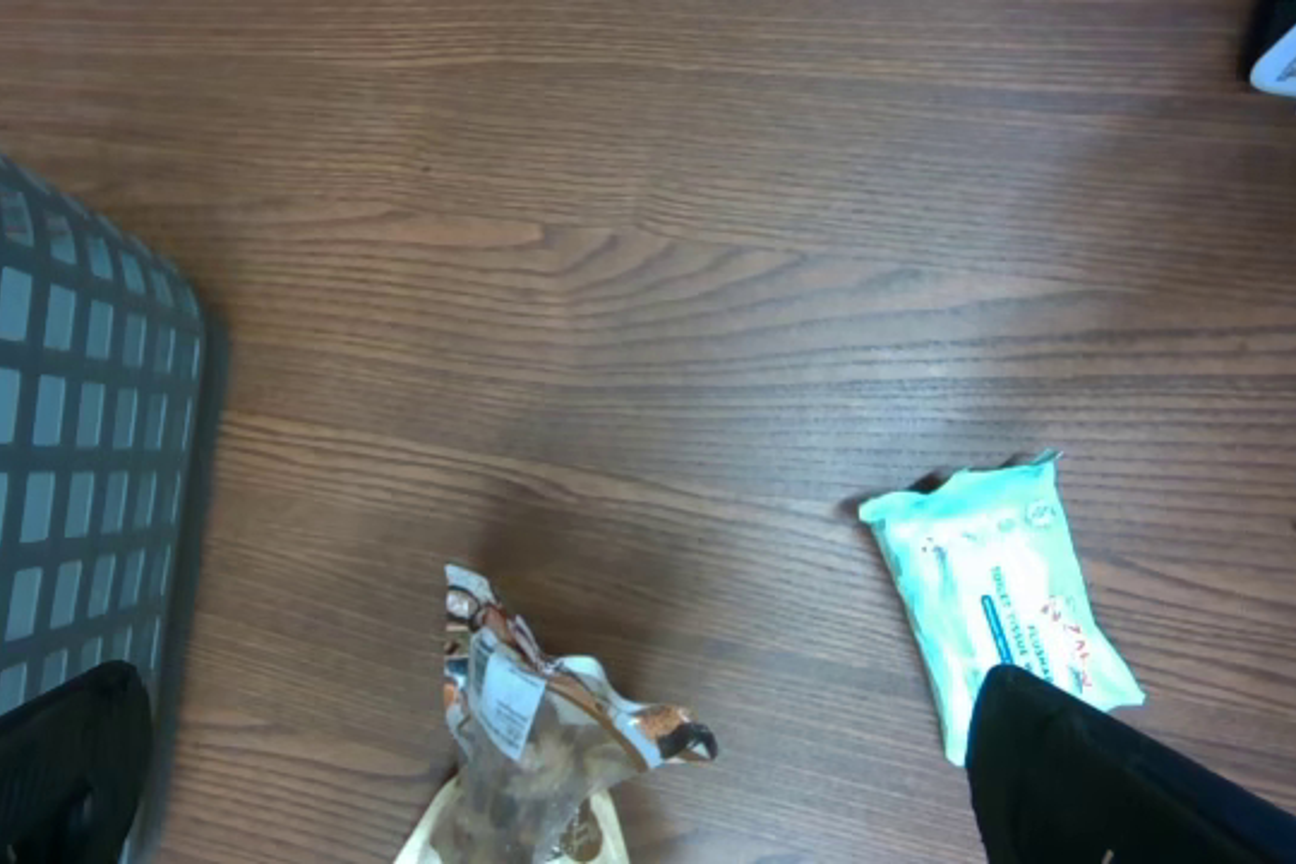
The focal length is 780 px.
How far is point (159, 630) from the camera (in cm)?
38.0
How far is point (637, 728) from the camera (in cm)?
29.4
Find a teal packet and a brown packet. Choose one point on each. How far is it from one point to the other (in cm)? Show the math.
Teal packet: pixel (973, 538), depth ≈ 32.5 cm
Brown packet: pixel (558, 740), depth ≈ 30.9 cm
Difference in the image plane ≈ 19.1 cm
Depth difference = 32.5 - 30.9 = 1.6 cm
Straight-line distance = sqrt(difference in the image plane^2 + depth difference^2) = sqrt(19.1^2 + 1.6^2) = 19.2 cm
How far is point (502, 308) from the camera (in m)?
0.404
